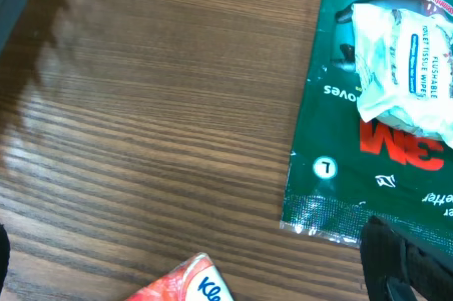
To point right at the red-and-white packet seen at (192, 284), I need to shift 0.0 inches to the right and 3.2 inches down.
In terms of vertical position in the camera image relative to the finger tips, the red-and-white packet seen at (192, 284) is further down.
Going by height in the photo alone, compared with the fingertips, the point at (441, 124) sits higher.
